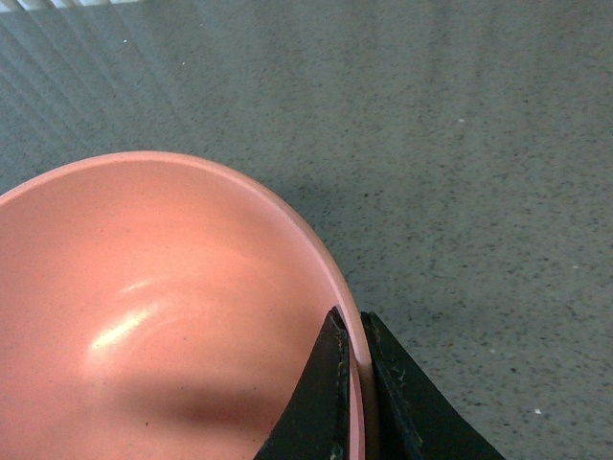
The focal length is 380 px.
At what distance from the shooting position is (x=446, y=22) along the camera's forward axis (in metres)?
0.35

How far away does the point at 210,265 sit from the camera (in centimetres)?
13.9

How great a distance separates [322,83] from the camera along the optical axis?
0.34 metres

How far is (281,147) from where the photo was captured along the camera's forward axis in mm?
316

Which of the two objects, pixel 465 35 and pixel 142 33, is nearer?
pixel 465 35

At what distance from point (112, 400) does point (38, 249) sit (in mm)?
60

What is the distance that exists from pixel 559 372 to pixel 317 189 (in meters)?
0.19

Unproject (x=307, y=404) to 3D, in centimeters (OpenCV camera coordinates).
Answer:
(0.0, 3.0, 6.7)

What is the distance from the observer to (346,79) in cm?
33.9

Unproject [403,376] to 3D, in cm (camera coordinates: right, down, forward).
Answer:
(1.9, 2.8, 7.4)

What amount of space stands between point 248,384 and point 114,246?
0.225ft

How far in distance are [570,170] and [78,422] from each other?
30.7 centimetres

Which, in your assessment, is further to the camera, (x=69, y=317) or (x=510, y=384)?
(x=510, y=384)

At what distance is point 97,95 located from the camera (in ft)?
1.32

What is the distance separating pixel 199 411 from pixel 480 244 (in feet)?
0.63

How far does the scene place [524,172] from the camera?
26.1 cm

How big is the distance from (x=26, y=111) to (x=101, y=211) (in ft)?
1.31

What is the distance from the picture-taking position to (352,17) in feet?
1.24

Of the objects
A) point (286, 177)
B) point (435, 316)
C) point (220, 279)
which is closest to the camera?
point (220, 279)

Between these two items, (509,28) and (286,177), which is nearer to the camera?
(286,177)

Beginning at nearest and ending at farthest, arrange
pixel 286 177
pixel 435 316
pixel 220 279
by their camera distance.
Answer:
pixel 220 279
pixel 435 316
pixel 286 177

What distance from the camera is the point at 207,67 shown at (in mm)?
387

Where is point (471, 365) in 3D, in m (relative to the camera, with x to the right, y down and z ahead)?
(0.092, 0.073, 0.211)
